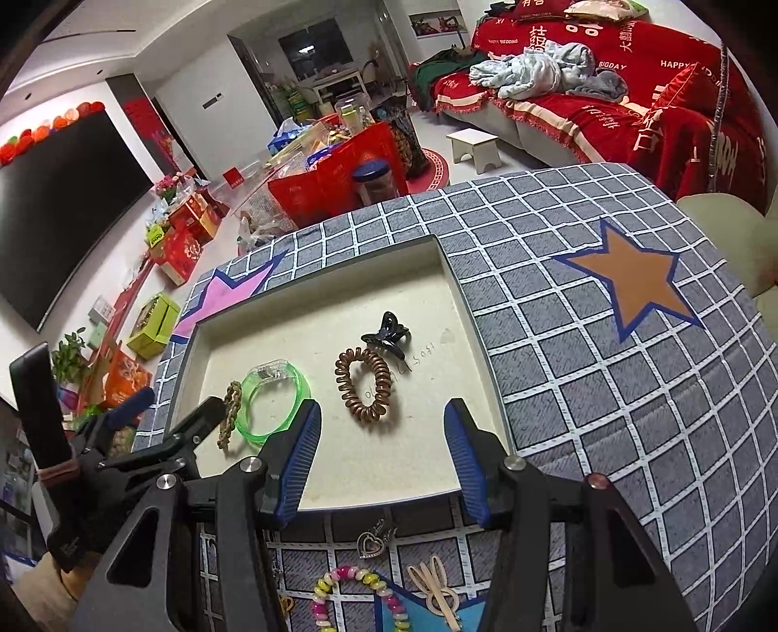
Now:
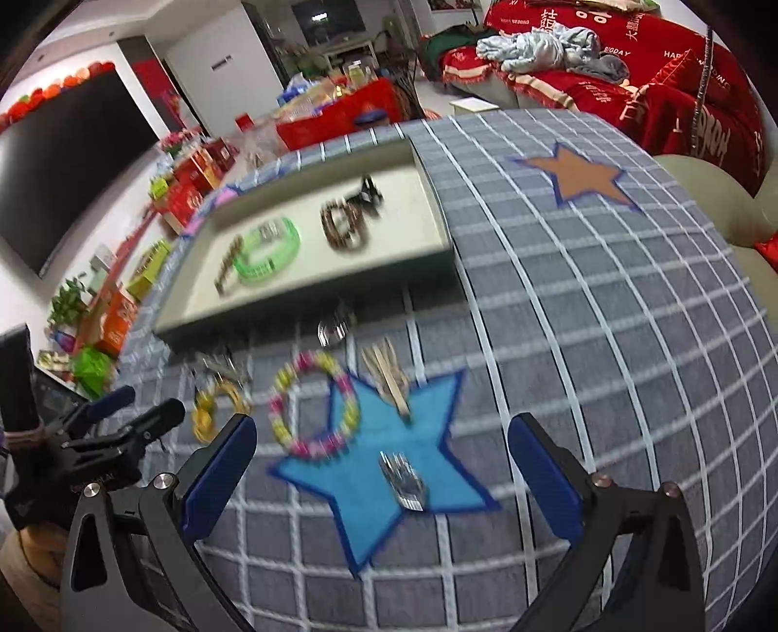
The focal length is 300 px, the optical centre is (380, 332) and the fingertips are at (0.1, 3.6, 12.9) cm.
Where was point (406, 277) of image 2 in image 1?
[454, 494]
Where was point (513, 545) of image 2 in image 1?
out of view
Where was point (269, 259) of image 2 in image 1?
[276, 424]
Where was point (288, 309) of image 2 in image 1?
[315, 513]
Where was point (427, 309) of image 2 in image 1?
[478, 520]
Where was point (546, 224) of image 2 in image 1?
[612, 381]
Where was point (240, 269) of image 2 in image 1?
[244, 432]
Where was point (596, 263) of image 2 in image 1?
[660, 429]
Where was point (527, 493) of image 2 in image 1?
out of view
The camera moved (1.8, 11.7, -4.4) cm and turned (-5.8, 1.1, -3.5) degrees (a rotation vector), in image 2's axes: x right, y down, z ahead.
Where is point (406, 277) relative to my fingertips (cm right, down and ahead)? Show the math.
Same point in image 1: (454, 494)
Lens distortion: too large to triangulate
Depth: about 20.1 cm
Right of the camera = (x - centre x) * depth / focal length = (406 - 380) * 20.1 / 300 = 1.7 cm
Down from the camera = (y - centre y) * depth / focal length = (277 - 332) * 20.1 / 300 = -3.7 cm
From the fingertips = (right, down, depth) - fingertips = (1.7, -3.7, 20.1) - (0.1, 3.6, 12.9) = (1.6, -7.3, 7.2) cm
Between the fingers? no
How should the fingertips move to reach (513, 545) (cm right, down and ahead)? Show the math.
Same point in image 1: out of view, so can't triangulate
Depth: about 11.3 cm
Right of the camera: about 6.8 cm
Down from the camera: about 10.8 cm
From the fingertips = (right, down, depth) - fingertips = (6.8, 10.8, 11.3) - (0.1, 3.6, 12.9) = (6.7, 7.2, -1.6) cm
Between the fingers? no
